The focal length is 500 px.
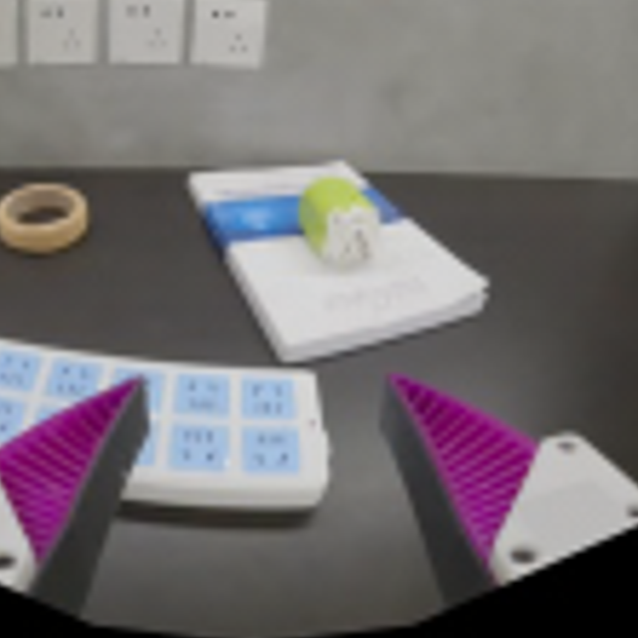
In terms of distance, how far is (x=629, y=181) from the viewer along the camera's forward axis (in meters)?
0.889

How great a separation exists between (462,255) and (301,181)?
0.216 metres

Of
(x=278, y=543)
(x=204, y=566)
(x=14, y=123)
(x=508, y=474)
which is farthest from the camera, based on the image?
(x=14, y=123)

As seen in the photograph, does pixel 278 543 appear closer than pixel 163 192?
Yes

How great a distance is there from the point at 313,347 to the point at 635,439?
30.2 cm

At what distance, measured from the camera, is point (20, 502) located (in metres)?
0.088

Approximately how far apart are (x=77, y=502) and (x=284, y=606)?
7.97 inches

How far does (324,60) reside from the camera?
22.69 inches

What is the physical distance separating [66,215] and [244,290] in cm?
22.6

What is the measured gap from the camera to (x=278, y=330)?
0.397 m

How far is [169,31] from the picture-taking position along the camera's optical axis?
1.621 ft

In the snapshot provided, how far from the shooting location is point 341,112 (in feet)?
2.068

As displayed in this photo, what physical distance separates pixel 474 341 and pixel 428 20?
43.1 cm

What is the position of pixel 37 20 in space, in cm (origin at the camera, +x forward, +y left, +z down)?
(43.4, 32.3, -32.9)

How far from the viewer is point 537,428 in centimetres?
37.6

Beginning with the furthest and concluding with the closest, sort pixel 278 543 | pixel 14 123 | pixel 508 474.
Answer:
pixel 14 123
pixel 278 543
pixel 508 474

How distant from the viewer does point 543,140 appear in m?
0.764

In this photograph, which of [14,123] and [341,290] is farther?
[14,123]

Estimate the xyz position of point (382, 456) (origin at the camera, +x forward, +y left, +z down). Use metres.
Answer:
(0.343, -0.045, 0.098)

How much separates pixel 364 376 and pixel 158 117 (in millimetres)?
409

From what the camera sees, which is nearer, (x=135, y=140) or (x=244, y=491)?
(x=244, y=491)

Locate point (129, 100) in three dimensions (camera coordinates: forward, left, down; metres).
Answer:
(0.539, 0.230, -0.259)

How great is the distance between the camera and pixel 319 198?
1.535 feet
